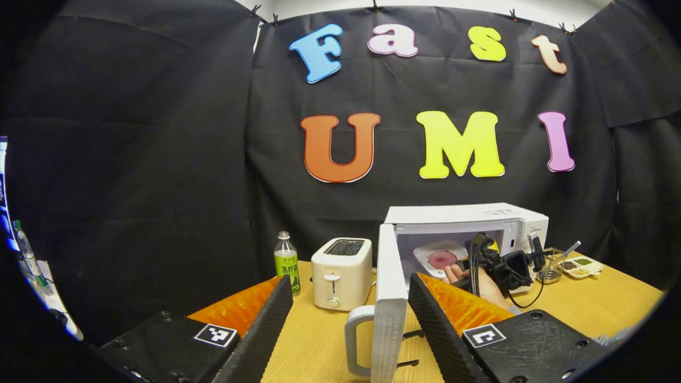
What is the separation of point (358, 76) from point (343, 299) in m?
0.873

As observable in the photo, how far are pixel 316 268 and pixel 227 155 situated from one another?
58.7 centimetres

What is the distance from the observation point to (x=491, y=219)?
436 millimetres

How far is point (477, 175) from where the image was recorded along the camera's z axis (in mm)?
749

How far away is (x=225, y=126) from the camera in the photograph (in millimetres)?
777

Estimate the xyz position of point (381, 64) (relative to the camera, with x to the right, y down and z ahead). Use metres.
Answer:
(0.160, -0.587, 0.818)

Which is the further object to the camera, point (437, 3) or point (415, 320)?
point (437, 3)

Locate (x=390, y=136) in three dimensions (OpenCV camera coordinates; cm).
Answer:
(18.0, -22.5, 81.2)

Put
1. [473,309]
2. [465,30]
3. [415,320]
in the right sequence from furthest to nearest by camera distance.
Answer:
1. [465,30]
2. [415,320]
3. [473,309]

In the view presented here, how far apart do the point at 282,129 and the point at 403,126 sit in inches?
18.06

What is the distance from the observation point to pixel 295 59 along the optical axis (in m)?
0.867

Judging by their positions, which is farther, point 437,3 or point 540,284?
point 437,3

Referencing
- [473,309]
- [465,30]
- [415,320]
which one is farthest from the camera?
[465,30]

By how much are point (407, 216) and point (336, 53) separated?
0.815 meters

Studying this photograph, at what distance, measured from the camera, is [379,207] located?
822 millimetres

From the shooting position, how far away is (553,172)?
2.103ft

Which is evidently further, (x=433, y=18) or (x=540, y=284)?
(x=433, y=18)

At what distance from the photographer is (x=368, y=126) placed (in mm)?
825

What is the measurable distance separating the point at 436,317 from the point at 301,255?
0.840 metres

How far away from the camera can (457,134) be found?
0.770 m

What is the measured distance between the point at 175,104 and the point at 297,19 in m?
0.766

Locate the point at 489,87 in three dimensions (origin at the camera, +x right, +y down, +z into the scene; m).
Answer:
(0.603, -0.475, 0.728)

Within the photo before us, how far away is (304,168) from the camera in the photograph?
0.856 m
